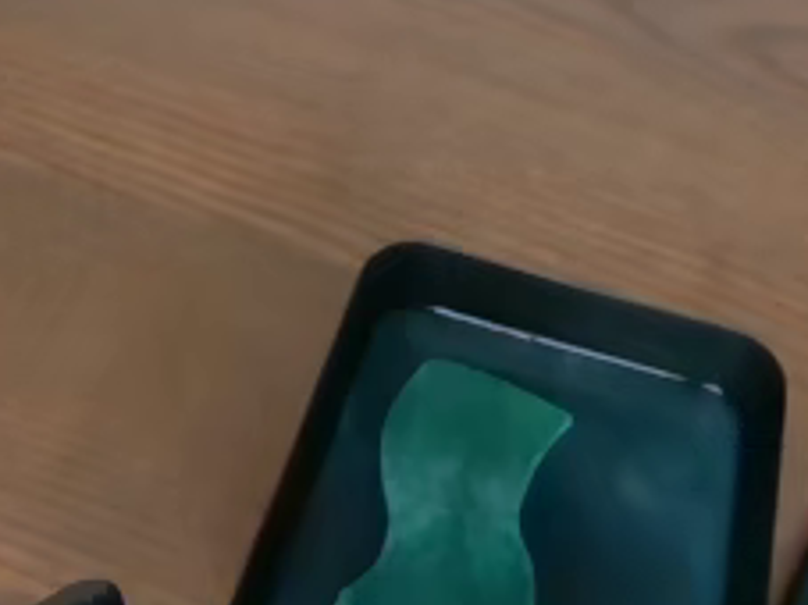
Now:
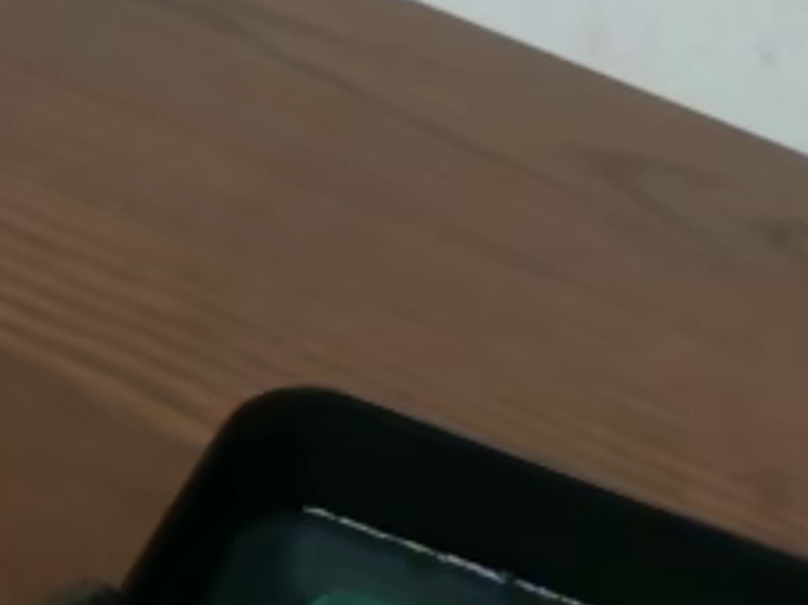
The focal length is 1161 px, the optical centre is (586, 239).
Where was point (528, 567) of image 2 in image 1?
[544, 329]
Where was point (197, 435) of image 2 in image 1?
[346, 261]
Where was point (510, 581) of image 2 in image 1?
[533, 338]
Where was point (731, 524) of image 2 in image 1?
[682, 286]
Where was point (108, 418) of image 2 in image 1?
[293, 254]
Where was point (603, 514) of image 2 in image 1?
[584, 301]
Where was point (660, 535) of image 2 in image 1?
[618, 311]
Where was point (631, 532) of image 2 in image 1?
[602, 310]
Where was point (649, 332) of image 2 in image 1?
[638, 146]
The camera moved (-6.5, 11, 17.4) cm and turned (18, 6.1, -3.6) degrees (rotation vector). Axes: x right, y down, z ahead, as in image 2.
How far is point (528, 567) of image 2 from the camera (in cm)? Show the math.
Match in image 1: (544, 329)
Lens distortion: small
Corrected for the turn = (544, 329) rotated by (-18, -6.1, 3.6) degrees = (392, 714)
Shift in y = 714 - 567 = 147 px
Pixels from centre = 714 - 239 = 475 px
Depth = (focal length * move down - pixels from centre * move ahead) / shift = (1161 * 11 - 475 * 17.4) / 147 = (12771 - 8265) / 147 = 4506 / 147 = 30.7 cm
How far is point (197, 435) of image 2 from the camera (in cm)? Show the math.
Match in image 1: (346, 261)
Lens distortion: small
Corrected for the turn = (346, 261) rotated by (-18, -6.1, 3.6) degrees = (182, 626)
Shift in y = 626 - 435 = 191 px
Pixels from centre = 626 - 239 = 387 px
Depth = (focal length * move down - pixels from centre * move ahead) / shift = (1161 * 11 - 387 * 17.4) / 191 = (12771 - 6733.8) / 191 = 6037.2 / 191 = 31.6 cm
